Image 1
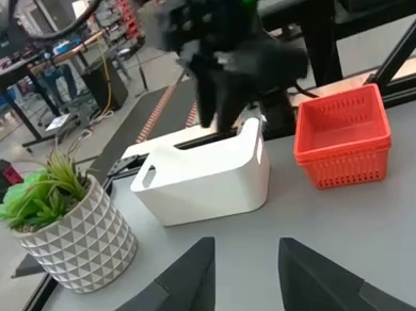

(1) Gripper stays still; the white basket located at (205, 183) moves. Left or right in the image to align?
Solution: right
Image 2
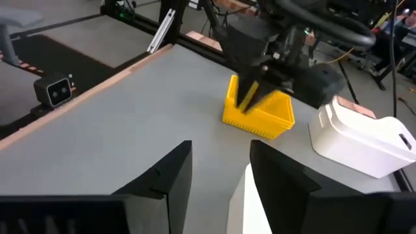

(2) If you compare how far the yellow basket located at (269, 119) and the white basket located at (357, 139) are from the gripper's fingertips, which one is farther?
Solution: the white basket
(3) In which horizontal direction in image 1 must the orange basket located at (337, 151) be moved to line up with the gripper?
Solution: left
